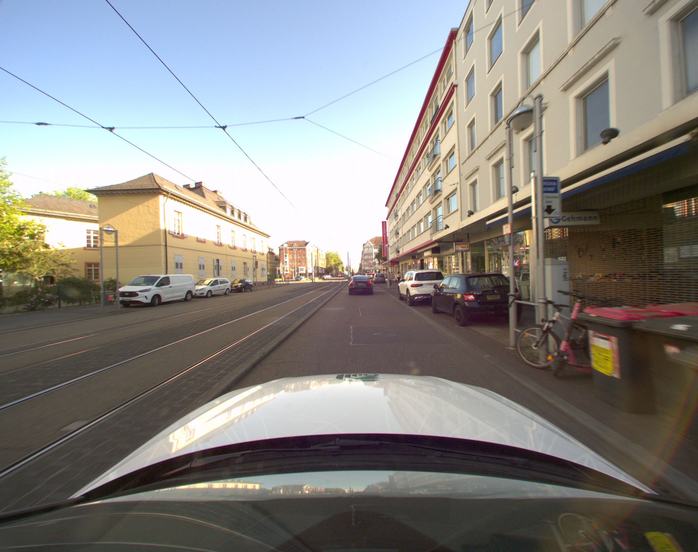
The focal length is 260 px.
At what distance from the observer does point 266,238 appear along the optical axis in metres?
47.3

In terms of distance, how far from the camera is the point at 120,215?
22.0 metres

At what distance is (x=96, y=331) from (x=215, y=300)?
11600 mm

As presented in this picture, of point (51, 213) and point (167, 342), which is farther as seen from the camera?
point (51, 213)

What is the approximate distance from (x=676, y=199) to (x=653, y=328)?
4.94 m

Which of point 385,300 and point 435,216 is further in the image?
point 435,216

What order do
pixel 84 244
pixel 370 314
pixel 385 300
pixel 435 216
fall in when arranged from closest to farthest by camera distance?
pixel 370 314, pixel 385 300, pixel 435 216, pixel 84 244

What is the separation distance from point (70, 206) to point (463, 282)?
4460 centimetres

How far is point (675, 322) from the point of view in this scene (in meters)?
2.35

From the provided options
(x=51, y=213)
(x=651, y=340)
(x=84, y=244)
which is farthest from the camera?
(x=84, y=244)

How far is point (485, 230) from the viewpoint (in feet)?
42.9

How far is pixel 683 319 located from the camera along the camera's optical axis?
233 cm

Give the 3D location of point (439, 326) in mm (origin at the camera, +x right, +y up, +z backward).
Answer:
(2426, -1441, -7357)

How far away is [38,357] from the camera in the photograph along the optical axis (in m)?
5.01

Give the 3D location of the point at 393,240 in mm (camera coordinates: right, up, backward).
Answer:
(7207, 6201, -47777)

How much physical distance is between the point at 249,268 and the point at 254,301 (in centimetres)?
2640

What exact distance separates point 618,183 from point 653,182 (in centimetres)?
71

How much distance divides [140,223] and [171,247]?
9.41ft

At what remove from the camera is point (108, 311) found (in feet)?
44.3

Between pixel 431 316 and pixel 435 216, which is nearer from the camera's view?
pixel 431 316

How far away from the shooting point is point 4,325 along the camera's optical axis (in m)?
10.1

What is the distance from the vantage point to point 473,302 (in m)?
6.90

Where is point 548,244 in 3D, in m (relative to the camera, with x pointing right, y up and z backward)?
(6.61, 1.00, -8.86)
